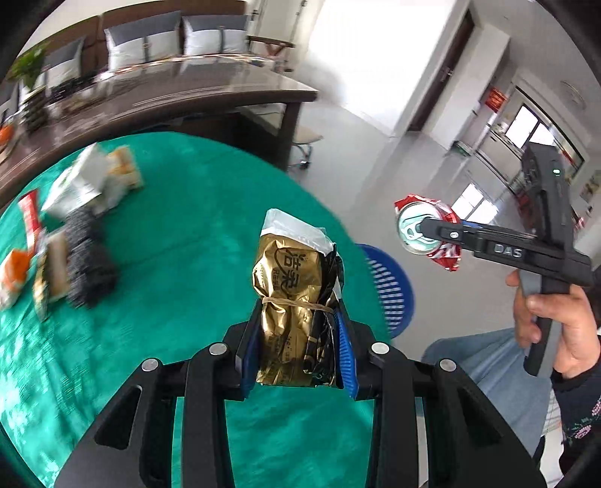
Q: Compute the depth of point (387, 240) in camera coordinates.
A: Approximately 102.3 cm.
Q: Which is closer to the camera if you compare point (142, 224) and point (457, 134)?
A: Point (142, 224), it seems.
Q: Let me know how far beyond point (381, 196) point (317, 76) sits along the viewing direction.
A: I'd say 85.9 cm.
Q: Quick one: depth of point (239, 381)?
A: About 6.4 cm.
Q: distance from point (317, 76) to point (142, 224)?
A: Looks like 277.8 cm.
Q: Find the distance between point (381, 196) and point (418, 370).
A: They're about 129.3 cm apart.
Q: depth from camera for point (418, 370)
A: That's 6.8 cm.
